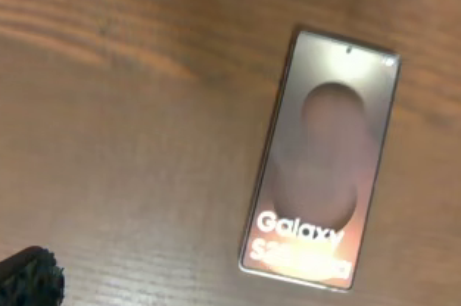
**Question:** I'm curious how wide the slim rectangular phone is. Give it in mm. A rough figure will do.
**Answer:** 77 mm

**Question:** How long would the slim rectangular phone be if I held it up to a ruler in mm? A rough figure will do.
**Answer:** 164 mm

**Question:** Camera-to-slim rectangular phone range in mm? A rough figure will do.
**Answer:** 313 mm

